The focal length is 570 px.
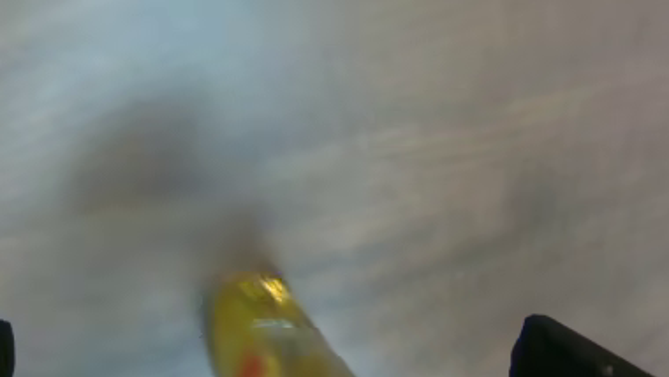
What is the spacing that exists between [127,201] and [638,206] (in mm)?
313

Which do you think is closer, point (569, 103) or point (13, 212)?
point (13, 212)

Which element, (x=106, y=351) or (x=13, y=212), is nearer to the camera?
(x=13, y=212)

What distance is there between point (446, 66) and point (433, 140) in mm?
43

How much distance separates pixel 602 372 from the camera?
0.265ft

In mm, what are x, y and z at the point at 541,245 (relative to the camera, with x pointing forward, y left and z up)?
(370, -123, -34)

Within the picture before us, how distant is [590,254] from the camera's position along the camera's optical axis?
38.2 centimetres

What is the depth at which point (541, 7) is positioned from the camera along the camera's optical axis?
0.351 metres

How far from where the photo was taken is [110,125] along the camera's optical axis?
28.1cm

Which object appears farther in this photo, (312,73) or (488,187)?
(488,187)

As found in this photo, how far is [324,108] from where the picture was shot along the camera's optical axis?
31.6 centimetres

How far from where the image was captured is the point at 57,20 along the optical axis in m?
0.266

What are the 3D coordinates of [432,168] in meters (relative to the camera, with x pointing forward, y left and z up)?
(0.341, -0.055, 0.012)

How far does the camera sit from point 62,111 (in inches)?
10.74

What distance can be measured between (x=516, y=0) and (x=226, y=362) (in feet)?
0.852

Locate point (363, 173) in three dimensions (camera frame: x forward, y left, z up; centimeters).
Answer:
(32.8, -1.5, 0.9)

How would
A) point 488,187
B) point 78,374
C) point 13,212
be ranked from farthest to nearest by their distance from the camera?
point 488,187
point 78,374
point 13,212

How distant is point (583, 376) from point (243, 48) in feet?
0.821

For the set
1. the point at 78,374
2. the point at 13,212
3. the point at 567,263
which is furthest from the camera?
the point at 567,263

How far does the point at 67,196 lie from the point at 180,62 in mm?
90

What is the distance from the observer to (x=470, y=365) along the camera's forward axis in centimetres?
36.4

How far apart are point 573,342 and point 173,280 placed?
0.246 metres

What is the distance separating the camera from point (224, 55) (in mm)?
295
